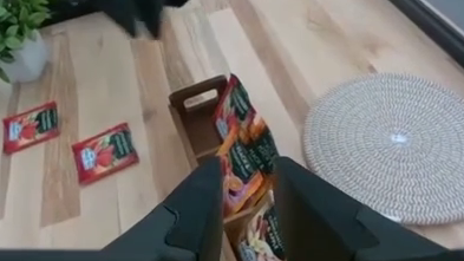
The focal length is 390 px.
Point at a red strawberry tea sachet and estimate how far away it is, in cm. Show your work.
Location: (104, 154)
Opposite edges: (77, 165), (131, 142)
Size in the image = √((131 − 77)² + (165 − 142)²) = 59 px
True size ≈ 7.1 cm
Distance = focal length × true size / size in the image = 390 × 7.1 / 59 = 46.9 cm
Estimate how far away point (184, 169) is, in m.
0.44
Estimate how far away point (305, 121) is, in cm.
45.1
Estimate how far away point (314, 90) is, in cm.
48.9
